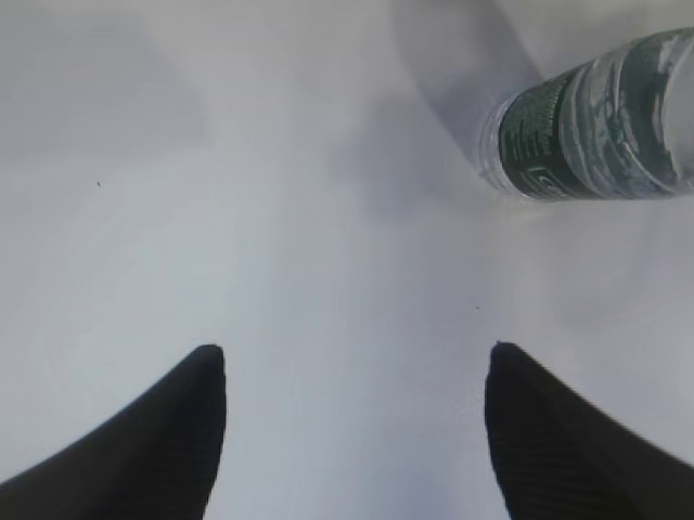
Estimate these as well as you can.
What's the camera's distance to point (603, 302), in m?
It's 0.298 m away.
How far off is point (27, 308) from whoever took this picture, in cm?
Somewhere near 25.3 cm.
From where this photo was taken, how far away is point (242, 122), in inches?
10.3 in from the camera.
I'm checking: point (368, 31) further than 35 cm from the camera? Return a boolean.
false
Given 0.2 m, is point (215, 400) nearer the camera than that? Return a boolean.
true
